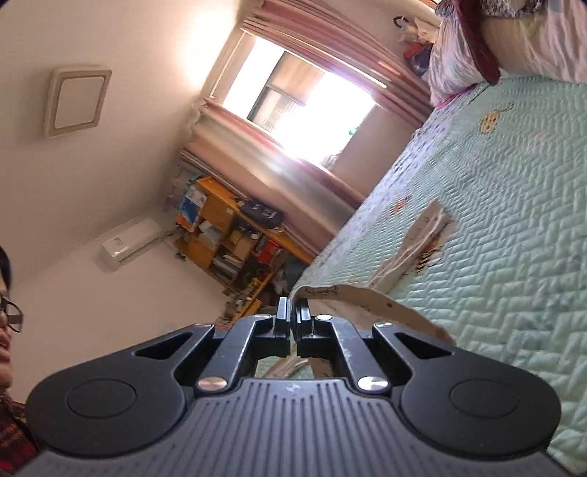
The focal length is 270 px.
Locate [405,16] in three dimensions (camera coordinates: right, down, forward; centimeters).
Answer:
(97.1, -193.7, 162.7)

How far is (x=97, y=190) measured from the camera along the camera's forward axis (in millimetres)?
2115

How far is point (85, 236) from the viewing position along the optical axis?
2.282m

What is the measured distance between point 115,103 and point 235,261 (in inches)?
80.66

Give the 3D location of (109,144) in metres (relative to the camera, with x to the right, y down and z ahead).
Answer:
(-1.631, -0.844, 1.908)

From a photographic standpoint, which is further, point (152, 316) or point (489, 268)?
point (152, 316)

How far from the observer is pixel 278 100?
314.1cm

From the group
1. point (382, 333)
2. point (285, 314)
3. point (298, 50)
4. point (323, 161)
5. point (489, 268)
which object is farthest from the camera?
point (323, 161)

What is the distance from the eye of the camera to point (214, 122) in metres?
2.786

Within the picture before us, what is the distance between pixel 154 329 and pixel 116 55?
2.399 meters

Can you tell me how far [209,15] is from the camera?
5.778 feet

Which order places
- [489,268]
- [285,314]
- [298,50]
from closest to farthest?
[285,314], [489,268], [298,50]

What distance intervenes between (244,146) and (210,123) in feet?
1.789

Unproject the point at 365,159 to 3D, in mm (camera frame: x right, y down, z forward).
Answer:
(690, -777, 2503)

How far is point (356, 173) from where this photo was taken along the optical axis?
8.438 ft

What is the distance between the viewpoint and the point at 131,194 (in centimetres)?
269.8

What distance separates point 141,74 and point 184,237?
2.011 m

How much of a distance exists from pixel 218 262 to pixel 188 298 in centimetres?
55.3

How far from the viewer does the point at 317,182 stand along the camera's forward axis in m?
2.656

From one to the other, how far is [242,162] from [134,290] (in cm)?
178.9

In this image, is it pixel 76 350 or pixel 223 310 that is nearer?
pixel 76 350

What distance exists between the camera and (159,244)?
123.92 inches

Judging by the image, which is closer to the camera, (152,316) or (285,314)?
(285,314)
